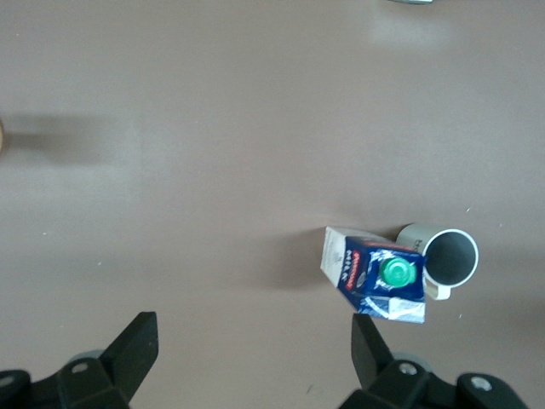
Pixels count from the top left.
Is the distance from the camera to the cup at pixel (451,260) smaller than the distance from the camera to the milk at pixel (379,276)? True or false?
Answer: false
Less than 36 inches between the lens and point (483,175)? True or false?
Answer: true
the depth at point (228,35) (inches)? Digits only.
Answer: 20.1
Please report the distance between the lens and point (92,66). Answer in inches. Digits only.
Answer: 19.8
